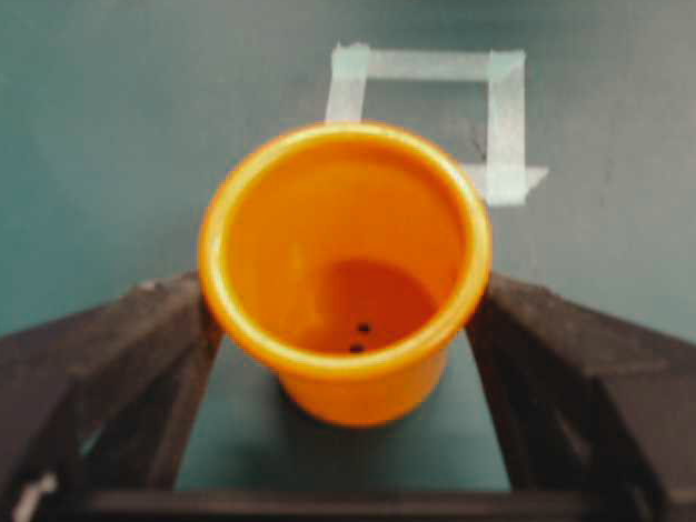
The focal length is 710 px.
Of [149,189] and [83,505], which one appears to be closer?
[83,505]

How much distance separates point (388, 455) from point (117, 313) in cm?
8.3

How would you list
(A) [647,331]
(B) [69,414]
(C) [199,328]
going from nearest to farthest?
(B) [69,414] → (A) [647,331] → (C) [199,328]

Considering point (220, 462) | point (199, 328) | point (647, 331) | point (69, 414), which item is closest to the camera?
point (69, 414)

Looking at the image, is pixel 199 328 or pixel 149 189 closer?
pixel 199 328

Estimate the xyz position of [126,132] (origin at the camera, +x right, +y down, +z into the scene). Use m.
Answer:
(-0.072, -0.041, 0.227)

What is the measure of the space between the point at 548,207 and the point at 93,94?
0.499 feet

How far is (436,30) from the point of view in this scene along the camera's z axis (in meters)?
0.241

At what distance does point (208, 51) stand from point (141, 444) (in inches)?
6.15

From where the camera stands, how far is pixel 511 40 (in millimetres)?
236

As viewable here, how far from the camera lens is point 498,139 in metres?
0.215

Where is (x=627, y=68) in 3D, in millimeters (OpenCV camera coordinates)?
(90, -62, 227)

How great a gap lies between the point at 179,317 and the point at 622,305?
11.8 cm

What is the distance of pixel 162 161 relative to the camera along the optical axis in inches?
8.66

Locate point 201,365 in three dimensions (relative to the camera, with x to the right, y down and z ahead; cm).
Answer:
(-3.0, 2.2, 14.5)

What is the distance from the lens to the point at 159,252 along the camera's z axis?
204mm

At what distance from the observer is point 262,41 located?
24.3 centimetres

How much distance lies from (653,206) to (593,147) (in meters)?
0.025

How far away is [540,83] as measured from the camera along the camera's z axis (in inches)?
8.88

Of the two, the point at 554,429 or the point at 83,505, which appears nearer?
the point at 83,505

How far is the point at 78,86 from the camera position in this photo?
0.783ft

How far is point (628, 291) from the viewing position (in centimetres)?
18.9
